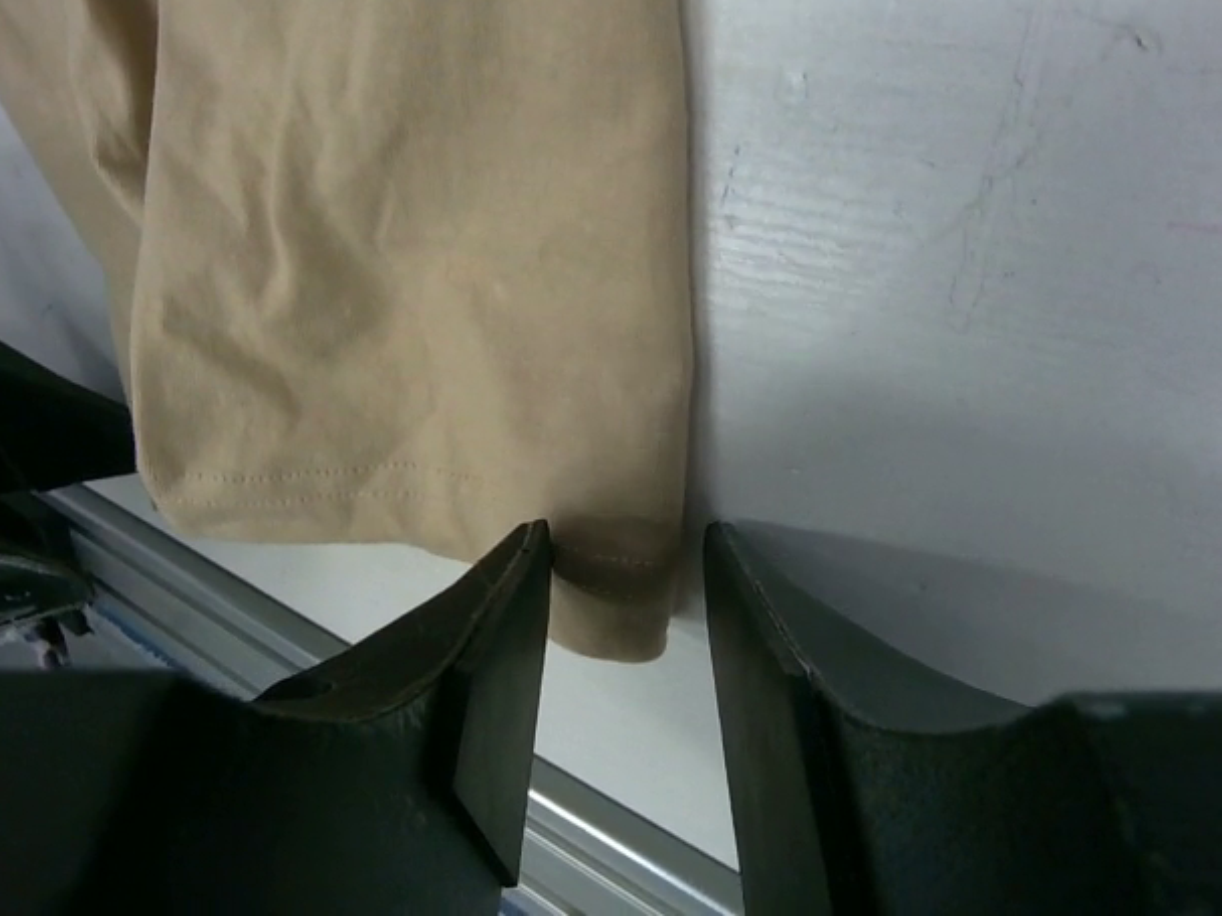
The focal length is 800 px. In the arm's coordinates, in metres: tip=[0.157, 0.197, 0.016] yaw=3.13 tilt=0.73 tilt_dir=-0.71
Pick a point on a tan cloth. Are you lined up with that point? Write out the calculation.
Tan cloth: at (369, 182)
Spot straight below the gripper: (626, 540)
Gap right in the image ≈ -0.057 m
Gap up in the image ≈ 0.061 m
Image right, in the arm's axes = (cos(yaw), sin(yaw)) = (cos(3.13), sin(3.13)) = (-1.000, 0.012)
Image up, in the arm's axes = (-sin(yaw), cos(yaw)) = (-0.012, -1.000)
Move = gap right · image right + gap up · image up = -0.057 · (-1.000, 0.012) + 0.061 · (-0.012, -1.000) = (0.056, -0.062) m
Goal = tip + move = (0.157, 0.197) + (0.056, -0.062) = (0.213, 0.135) m
Distance to move = √(0.056² + (-0.062)²) = 0.084 m
Lined up (within 0.02 m)? 0.084 ≥ 0.02, so no
